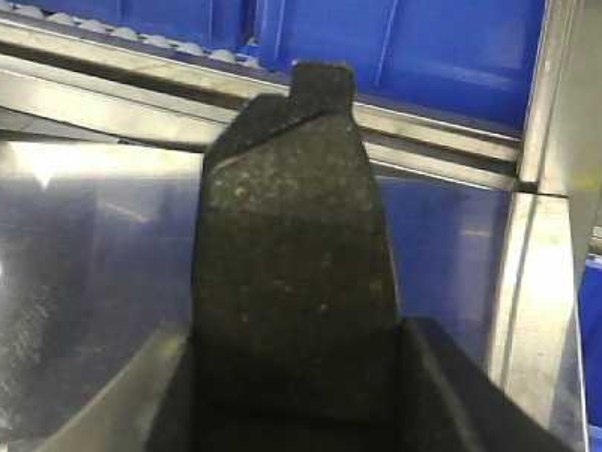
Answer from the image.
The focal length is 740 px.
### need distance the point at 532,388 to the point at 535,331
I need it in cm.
5.0

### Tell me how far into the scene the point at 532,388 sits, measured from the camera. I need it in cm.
45.0

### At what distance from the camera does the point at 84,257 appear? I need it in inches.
21.6

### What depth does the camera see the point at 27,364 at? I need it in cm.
46.1

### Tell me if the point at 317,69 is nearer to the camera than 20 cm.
Yes

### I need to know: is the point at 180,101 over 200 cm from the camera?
No

